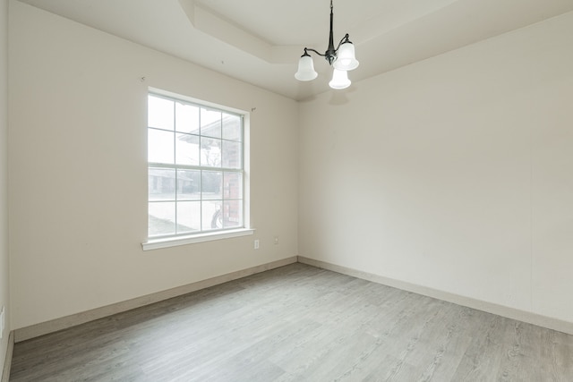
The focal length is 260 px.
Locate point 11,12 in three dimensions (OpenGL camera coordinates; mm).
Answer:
(-2178, 1409, -2086)

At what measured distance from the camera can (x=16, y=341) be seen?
2.09 m

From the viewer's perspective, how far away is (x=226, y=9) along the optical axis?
8.26ft

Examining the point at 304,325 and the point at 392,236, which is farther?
the point at 392,236

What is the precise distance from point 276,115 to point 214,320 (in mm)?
2964

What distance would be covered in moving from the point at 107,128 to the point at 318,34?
238 cm

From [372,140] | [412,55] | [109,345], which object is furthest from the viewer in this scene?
[372,140]

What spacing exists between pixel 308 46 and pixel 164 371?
11.2 ft

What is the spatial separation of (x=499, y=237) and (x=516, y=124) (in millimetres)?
1104

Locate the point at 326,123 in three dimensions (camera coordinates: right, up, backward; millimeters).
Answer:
(620, 1059, -4105)

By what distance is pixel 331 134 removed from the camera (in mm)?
4035

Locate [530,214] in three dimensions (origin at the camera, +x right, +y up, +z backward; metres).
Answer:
(2.27, -0.22, -2.46)

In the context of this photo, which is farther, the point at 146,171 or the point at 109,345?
the point at 146,171

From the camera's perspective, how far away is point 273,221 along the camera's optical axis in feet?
13.6

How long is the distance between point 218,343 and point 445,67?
11.7 ft

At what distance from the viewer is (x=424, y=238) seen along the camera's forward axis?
10.2 feet

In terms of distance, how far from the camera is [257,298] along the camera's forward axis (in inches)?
117

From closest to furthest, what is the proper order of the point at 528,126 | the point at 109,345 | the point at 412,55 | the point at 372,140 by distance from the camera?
the point at 109,345, the point at 528,126, the point at 412,55, the point at 372,140

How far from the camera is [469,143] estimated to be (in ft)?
9.14

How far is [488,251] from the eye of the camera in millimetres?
2678

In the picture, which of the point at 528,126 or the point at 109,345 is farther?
the point at 528,126

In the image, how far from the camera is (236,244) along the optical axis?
11.9 feet

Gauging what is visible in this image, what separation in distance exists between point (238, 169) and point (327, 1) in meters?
2.24
